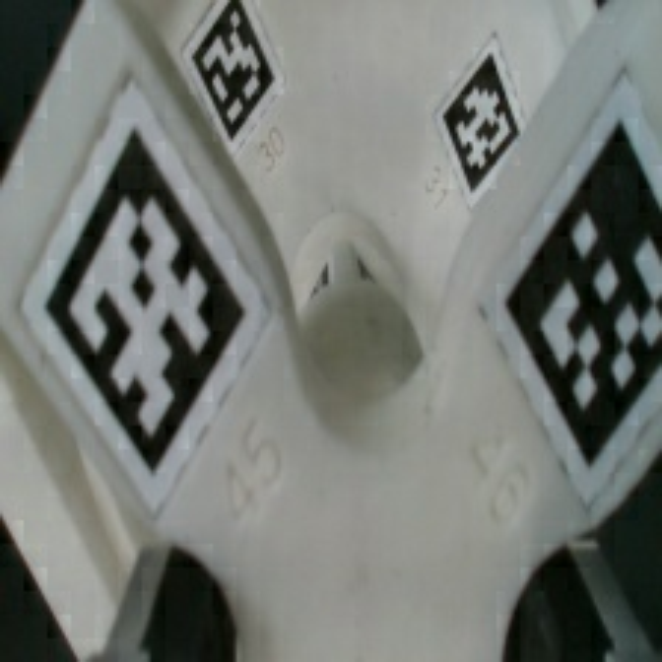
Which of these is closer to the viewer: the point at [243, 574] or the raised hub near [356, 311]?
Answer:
The point at [243, 574].
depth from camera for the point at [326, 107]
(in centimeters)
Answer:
I'd say 16.8 centimeters.
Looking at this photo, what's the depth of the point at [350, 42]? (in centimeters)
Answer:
Roughly 16.4 centimeters.
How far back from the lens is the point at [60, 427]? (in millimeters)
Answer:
Roughly 172 millimeters from the viewpoint.
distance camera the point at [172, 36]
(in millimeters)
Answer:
Depth: 161 millimeters.
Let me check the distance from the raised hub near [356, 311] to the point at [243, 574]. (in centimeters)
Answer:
Close to 4.8 centimeters.
